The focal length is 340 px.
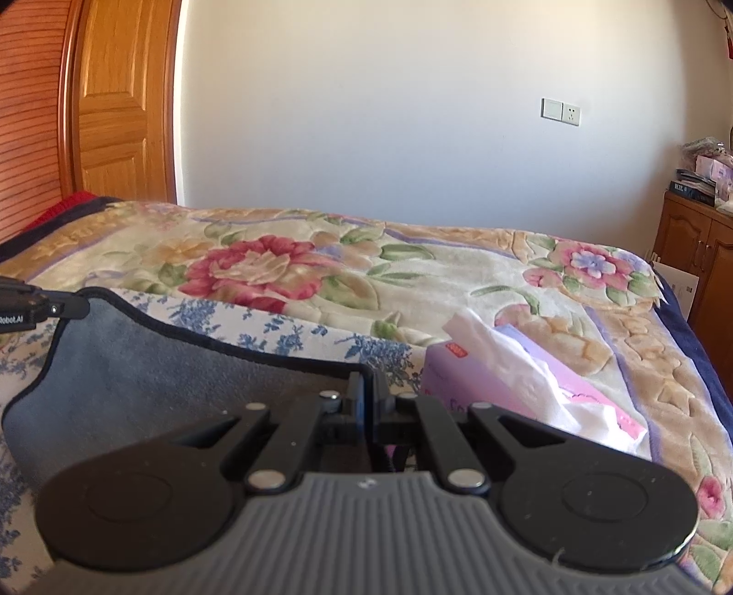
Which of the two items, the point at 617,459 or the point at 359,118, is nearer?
the point at 617,459

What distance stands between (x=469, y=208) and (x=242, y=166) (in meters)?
1.139

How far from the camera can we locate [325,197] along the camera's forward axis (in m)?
1.534

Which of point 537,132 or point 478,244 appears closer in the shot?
point 478,244

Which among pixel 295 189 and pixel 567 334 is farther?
pixel 295 189

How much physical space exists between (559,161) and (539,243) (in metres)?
0.826

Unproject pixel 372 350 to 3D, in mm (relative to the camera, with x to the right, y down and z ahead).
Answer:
(4, 48, 324)

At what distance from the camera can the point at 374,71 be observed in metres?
1.215

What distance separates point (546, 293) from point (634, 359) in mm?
194

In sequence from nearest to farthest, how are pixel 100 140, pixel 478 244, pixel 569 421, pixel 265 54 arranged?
pixel 569 421
pixel 478 244
pixel 100 140
pixel 265 54

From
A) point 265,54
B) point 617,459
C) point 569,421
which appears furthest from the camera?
point 265,54

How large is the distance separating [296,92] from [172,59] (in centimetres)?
84.4

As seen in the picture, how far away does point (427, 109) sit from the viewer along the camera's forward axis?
1.240 metres

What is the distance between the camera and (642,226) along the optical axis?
1150 millimetres

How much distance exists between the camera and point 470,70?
1112 mm

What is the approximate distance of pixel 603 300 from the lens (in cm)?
49.0

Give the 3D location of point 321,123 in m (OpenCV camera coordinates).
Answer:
(-0.215, -0.801, 1.380)

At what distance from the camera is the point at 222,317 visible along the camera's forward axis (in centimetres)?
36.5

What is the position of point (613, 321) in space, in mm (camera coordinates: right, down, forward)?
(381, 33, 428)

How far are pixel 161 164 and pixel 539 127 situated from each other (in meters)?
1.890

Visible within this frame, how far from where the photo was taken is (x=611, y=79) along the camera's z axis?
92.0 centimetres

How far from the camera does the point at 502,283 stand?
1.699 feet

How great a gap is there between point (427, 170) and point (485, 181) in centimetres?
25.2
